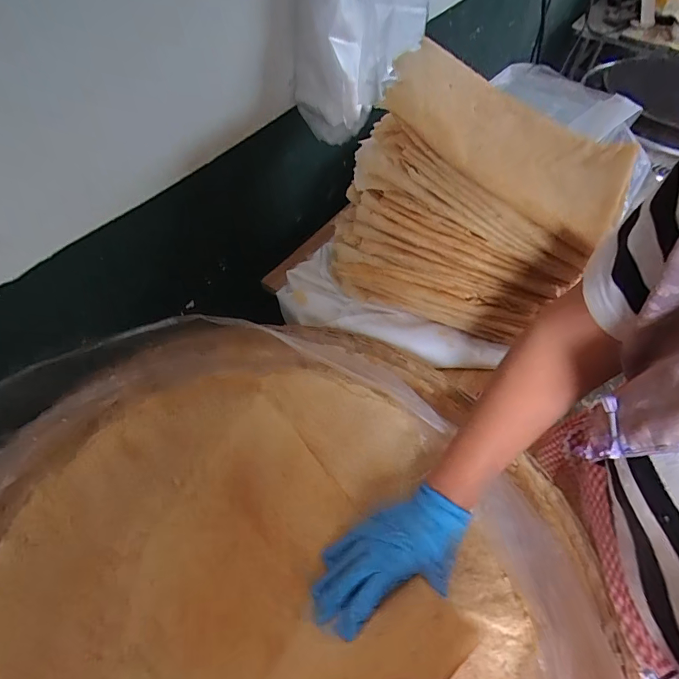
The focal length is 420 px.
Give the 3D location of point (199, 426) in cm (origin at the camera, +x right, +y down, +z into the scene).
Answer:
(-17.7, 11.0, 53.3)

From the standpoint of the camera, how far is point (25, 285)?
17.36 inches

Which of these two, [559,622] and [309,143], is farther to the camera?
[309,143]

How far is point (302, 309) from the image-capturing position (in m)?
0.633

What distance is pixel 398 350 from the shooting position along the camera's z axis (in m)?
0.565

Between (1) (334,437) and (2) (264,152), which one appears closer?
(1) (334,437)

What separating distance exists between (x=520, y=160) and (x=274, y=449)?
44.4cm

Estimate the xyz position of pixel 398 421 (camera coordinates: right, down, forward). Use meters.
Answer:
(0.074, 0.105, 0.535)

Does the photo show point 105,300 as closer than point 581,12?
Yes

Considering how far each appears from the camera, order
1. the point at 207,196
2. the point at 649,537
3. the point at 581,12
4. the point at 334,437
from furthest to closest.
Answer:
the point at 581,12, the point at 207,196, the point at 334,437, the point at 649,537

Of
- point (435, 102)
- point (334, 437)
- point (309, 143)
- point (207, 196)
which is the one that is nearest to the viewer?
point (435, 102)

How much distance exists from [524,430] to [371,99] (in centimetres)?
49.5

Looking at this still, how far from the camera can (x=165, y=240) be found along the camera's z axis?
1.941 ft

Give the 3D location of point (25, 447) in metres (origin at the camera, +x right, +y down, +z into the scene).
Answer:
(-0.355, 0.122, 0.476)

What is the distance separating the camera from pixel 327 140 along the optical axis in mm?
624

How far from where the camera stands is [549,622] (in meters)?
0.387

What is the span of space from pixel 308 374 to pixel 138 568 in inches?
11.23

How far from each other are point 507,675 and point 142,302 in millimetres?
611

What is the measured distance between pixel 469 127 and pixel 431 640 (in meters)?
0.507

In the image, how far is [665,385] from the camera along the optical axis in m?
0.242

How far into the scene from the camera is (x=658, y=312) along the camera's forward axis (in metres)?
0.258

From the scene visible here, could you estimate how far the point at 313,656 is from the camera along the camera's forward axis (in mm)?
376

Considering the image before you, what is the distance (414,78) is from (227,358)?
400 mm
